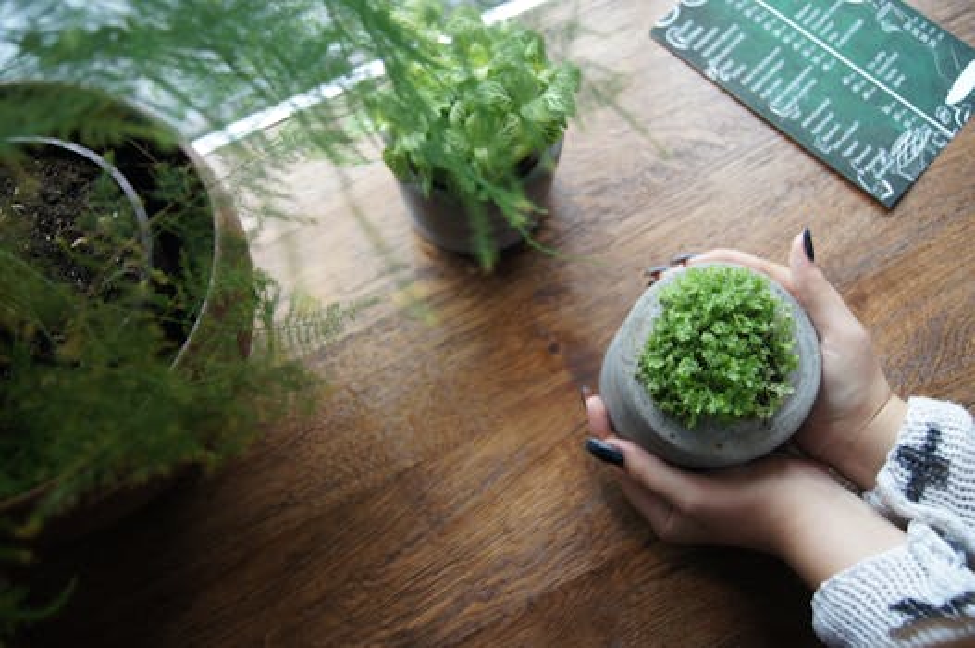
(1) Please work out how wide the concrete pot near column 705, row 432 is.
Solution: about 105mm
(2) Compute the depth of the concrete pot near column 705, row 432 in camera coordinates.
Solution: about 532mm
